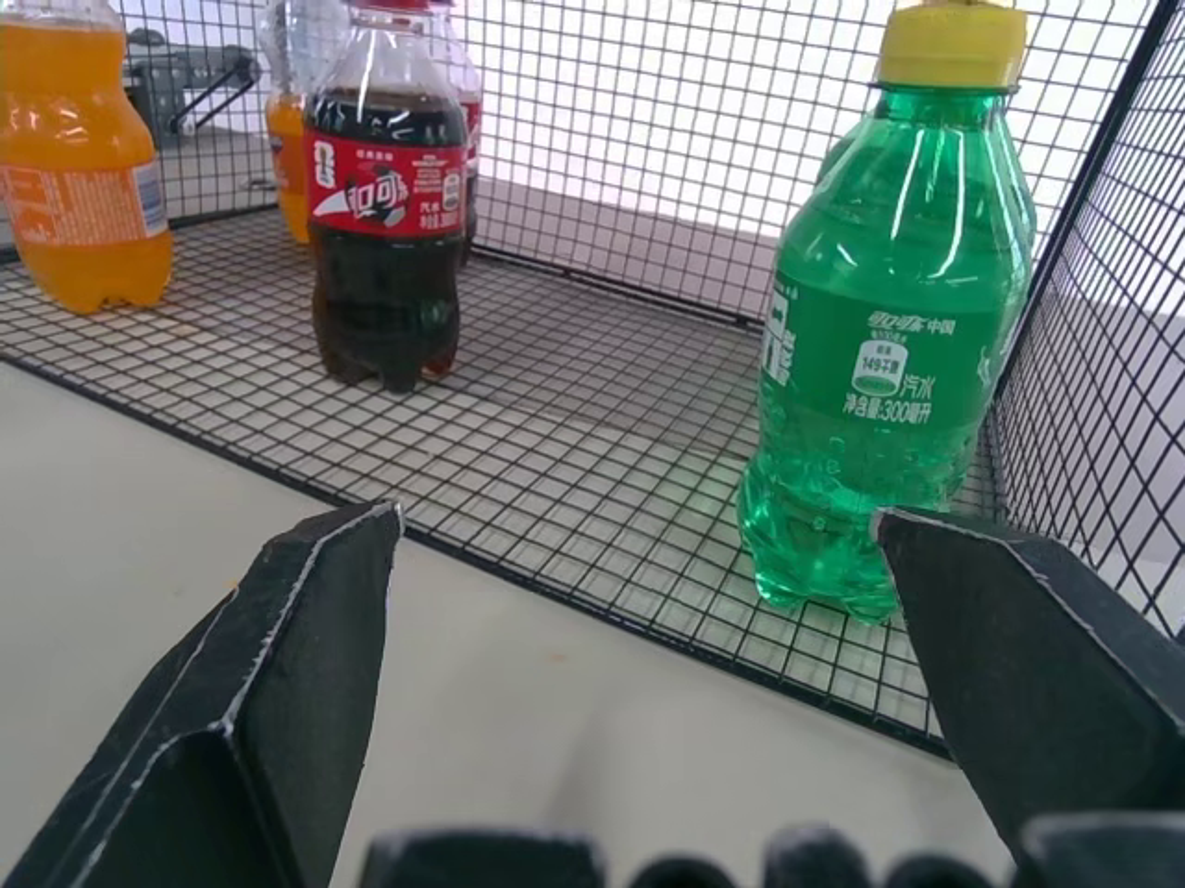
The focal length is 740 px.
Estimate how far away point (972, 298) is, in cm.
17.0
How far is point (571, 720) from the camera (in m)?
0.18
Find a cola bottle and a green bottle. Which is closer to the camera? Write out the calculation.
Cola bottle: at (384, 119), depth ≈ 26.7 cm
Green bottle: at (902, 276), depth ≈ 17.1 cm
Comparison: 17.1 < 26.7
Closer to the camera: green bottle
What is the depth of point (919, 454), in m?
0.19
